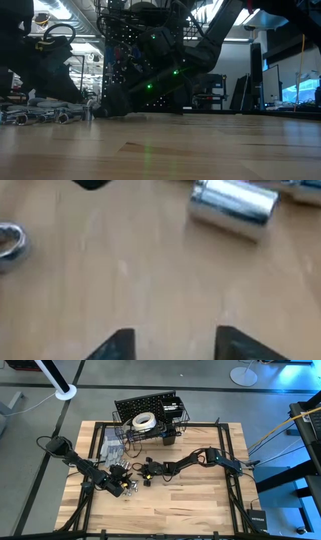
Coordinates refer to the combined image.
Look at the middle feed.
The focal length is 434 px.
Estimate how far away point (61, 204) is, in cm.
15.1
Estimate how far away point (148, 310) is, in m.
0.125
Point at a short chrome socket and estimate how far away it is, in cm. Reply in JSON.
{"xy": [230, 200], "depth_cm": 13.9}
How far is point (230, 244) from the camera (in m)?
0.144
